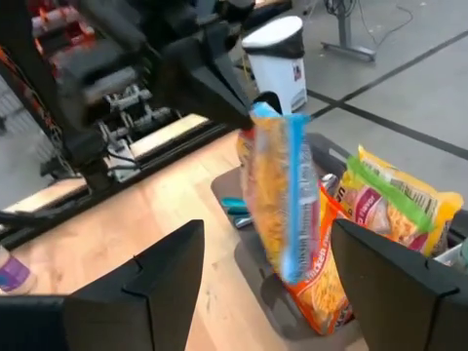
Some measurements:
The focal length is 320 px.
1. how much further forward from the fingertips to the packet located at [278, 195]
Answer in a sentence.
Ignoring sideways offset, the packet located at [278, 195] is ahead of the fingertips along the tool axis by 4.0 in.
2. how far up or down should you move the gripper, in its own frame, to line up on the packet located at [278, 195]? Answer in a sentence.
The up/down offset of the packet located at [278, 195] from the tool axis, in gripper coordinates, is 1.2 in down.
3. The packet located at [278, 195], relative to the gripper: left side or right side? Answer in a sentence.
The packet located at [278, 195] is positioned to the gripper's right.
